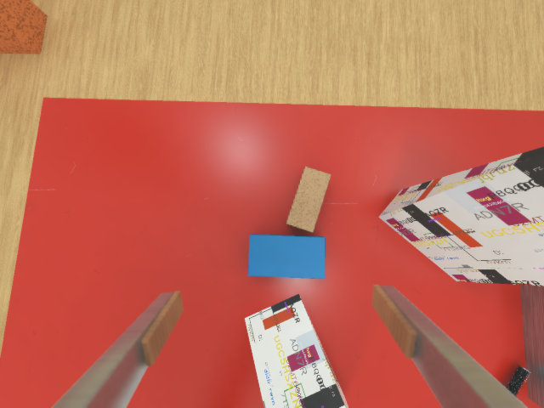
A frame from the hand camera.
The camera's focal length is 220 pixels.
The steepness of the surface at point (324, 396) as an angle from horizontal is 36°.
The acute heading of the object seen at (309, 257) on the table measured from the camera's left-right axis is 2°.
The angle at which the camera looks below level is 84°.
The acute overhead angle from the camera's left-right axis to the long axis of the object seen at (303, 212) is 71°.
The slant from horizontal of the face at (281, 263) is 0°.
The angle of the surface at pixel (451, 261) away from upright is 15°.
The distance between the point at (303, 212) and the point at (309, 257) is 47 mm.
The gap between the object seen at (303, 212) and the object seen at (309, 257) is 4 mm.
